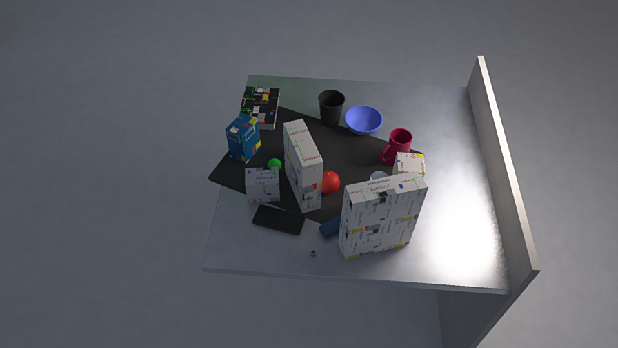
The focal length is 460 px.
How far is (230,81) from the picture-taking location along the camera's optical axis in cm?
282.2

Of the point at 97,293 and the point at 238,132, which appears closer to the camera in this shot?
the point at 238,132

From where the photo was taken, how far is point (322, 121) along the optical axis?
61.53 inches

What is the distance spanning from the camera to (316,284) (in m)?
1.98

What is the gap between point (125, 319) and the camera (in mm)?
1872

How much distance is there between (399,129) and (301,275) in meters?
0.54

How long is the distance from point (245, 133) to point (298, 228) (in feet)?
1.06

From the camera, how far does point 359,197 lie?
1061mm

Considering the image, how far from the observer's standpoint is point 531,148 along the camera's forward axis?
8.200 feet

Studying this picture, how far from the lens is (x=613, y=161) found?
2451 mm

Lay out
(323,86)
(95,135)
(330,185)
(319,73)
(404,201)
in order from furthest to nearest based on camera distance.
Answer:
(319,73)
(95,135)
(323,86)
(330,185)
(404,201)

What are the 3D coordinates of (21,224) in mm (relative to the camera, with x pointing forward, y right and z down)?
(2152, -1333, 232)

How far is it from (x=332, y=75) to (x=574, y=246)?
1609 mm

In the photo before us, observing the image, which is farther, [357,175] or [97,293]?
[97,293]

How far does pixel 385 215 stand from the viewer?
1.13 metres

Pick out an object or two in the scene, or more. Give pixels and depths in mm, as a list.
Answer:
- cup [331,113]: 1503 mm
- book [261,105]: 1583 mm
- box [303,165]: 1184 mm

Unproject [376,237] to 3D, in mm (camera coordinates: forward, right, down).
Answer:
(1202, 174, 165)

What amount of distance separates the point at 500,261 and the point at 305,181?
57.0 cm
